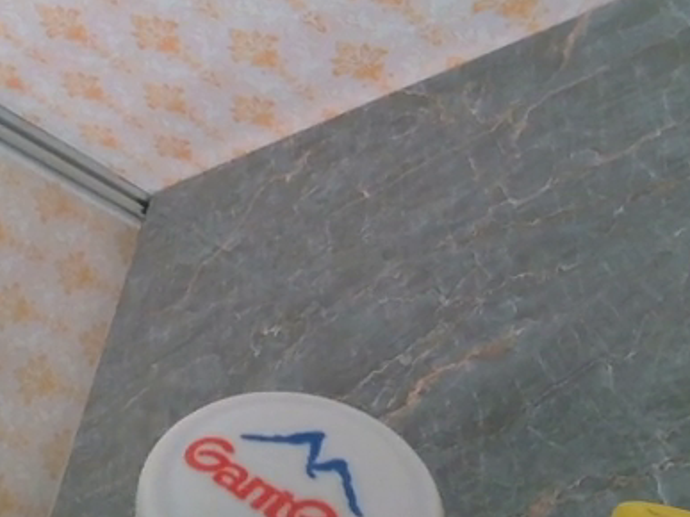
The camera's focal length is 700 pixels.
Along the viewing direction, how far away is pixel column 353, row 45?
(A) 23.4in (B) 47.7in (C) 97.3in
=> A
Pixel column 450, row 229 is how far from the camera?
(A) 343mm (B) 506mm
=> B
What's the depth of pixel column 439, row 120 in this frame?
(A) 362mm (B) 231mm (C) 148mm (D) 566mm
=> D
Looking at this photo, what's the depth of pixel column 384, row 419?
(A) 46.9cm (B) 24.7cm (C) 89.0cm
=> A
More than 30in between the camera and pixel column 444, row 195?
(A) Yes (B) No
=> B
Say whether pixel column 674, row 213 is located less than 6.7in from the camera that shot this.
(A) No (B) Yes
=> A
